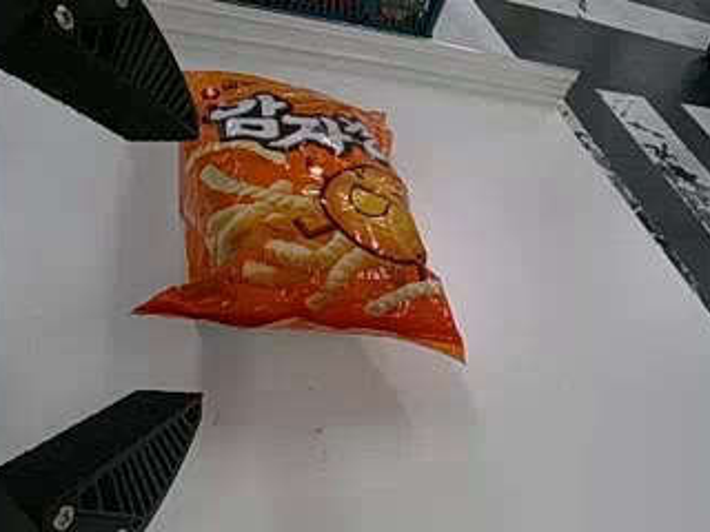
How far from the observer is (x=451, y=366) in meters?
0.310

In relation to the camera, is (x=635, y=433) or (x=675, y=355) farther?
(x=675, y=355)

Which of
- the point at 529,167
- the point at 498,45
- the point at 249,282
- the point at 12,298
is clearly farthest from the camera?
the point at 498,45

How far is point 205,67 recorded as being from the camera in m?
0.419

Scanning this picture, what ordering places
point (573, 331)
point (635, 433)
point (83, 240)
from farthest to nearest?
point (573, 331), point (635, 433), point (83, 240)

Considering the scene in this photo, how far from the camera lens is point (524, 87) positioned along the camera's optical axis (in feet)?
1.810

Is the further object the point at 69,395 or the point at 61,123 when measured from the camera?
the point at 61,123

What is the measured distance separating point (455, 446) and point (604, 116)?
2.545 meters

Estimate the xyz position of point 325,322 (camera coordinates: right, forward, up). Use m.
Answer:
(-0.014, 0.237, -0.028)

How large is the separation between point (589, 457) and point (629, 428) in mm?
47

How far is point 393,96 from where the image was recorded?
0.482 m

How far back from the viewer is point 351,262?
0.793 feet

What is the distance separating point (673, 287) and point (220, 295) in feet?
1.360

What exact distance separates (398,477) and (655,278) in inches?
12.79

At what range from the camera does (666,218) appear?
6.452ft

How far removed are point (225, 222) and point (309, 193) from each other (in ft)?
0.153

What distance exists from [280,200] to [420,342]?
10.4 centimetres

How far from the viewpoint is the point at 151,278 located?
0.939 feet

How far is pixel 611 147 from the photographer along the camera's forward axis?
218.3cm

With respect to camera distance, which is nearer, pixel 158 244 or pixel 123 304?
pixel 123 304

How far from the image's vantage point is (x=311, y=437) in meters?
0.258

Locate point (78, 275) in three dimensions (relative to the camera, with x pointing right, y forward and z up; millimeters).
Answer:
(-153, 274, -6)

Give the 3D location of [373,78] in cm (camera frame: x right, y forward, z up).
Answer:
(2.0, 48.8, 19.1)
